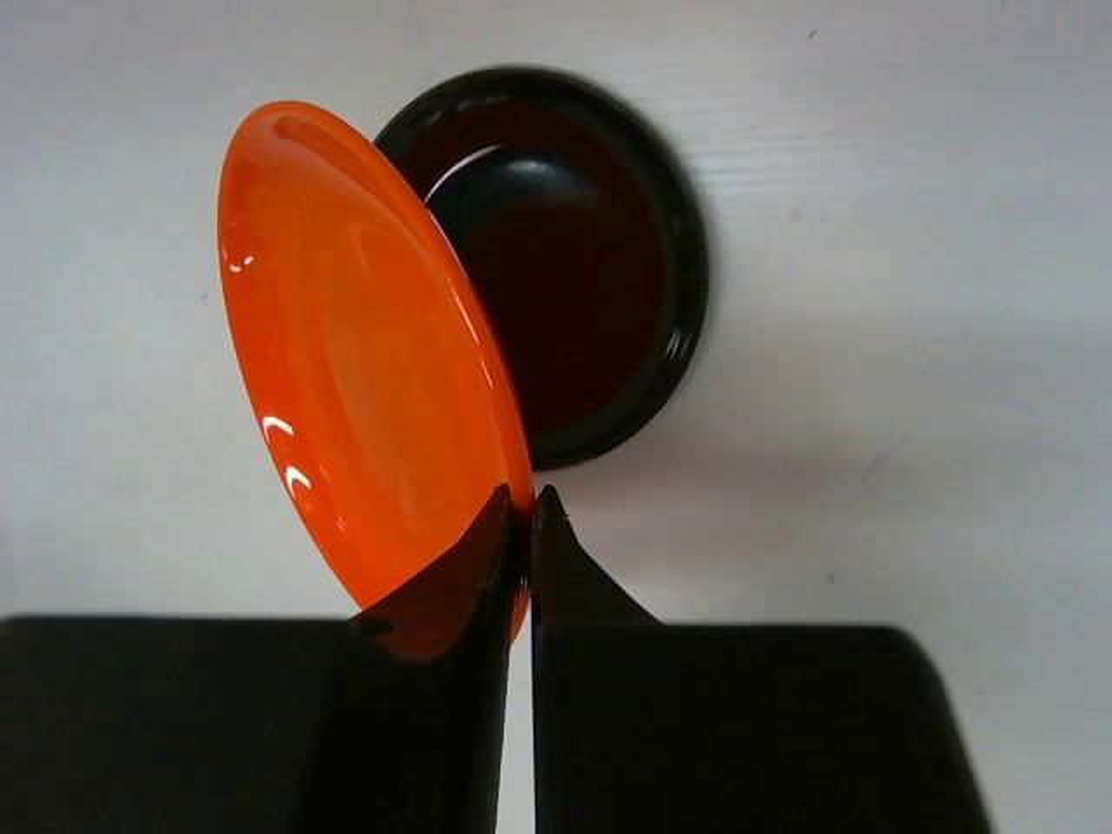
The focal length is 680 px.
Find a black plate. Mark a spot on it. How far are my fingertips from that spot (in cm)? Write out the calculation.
Where the fingertips would meet: pixel (527, 503), depth ≈ 14.9 cm
Black plate: pixel (565, 209), depth ≈ 25.5 cm
Ahead = object depth - fingertip depth = 25.5 - 14.9 = 10.6 cm
Right of the fingertips ≈ 1.0 cm
Down from the fingertips ≈ -9.8 cm
Distance = √(ahead² + right² + down²) = √(10.6² + 1.0² + (-9.8)²) = 14.5 cm
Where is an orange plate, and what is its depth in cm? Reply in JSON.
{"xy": [369, 355], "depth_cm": 19.8}
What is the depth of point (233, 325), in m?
0.213
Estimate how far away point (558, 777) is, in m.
0.030
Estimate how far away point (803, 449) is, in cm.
25.3
